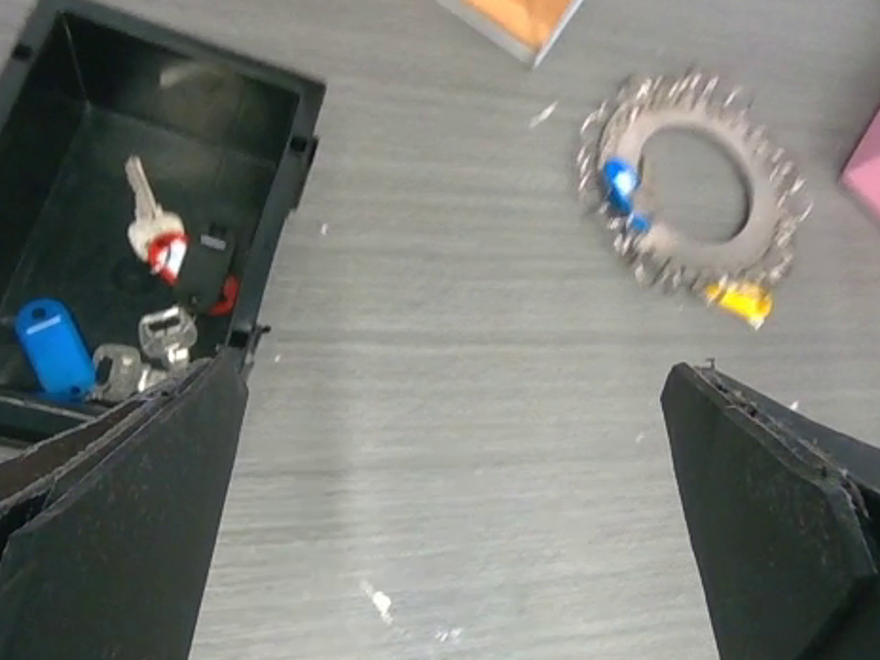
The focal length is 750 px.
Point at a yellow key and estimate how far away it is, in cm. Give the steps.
Position in the image: (738, 298)
Endpoints: (715, 282), (769, 314)
Span in the image = √((769 − 715)² + (314 − 282)²) = 63 px
True span ≈ 4.1 cm
Depth = focal length × true span ÷ span in the image = 750 × 4.1 ÷ 63 = 48.8 cm
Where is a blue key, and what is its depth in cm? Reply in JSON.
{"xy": [621, 183], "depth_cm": 45.3}
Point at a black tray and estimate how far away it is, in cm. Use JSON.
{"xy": [171, 44], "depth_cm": 31.2}
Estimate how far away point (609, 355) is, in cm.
42.7
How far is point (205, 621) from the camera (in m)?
0.32
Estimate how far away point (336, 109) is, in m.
0.41
